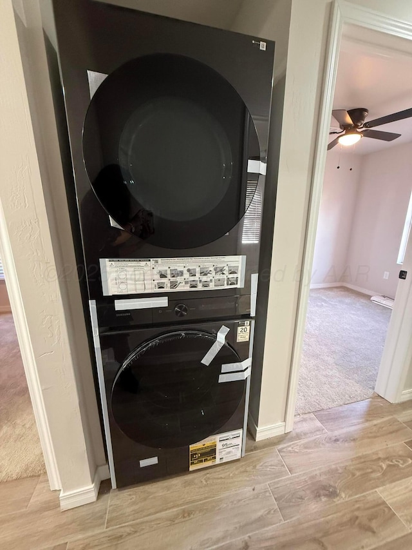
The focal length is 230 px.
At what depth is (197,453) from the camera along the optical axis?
1.16 metres

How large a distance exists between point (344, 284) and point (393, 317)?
3.37 metres

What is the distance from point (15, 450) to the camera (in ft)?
4.39

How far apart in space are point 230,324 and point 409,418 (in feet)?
5.07

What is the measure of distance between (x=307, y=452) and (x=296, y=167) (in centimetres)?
151

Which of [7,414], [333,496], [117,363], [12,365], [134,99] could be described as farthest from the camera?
[12,365]

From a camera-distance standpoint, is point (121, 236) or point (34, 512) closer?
point (121, 236)

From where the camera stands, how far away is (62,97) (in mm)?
829

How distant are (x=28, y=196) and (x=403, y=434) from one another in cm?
227

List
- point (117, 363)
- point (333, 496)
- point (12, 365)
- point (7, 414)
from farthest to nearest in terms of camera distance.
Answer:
point (12, 365), point (7, 414), point (333, 496), point (117, 363)

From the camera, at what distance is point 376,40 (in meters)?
1.06

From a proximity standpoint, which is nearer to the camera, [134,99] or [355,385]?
[134,99]

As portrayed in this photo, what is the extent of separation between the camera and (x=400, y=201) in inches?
144

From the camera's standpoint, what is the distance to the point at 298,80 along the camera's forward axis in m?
0.95

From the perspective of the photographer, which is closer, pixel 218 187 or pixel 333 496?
pixel 218 187

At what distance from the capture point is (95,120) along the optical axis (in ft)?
2.29

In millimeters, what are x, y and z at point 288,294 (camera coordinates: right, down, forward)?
(414, 100, 1175)

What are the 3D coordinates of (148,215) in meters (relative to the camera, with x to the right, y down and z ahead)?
(-0.19, -0.20, 0.79)

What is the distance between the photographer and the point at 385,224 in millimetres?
3877

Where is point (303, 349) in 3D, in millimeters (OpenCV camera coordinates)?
(971, 743, 2334)

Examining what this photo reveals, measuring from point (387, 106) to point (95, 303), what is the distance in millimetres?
3293

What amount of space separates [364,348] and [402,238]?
2.28 m

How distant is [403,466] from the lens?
126cm
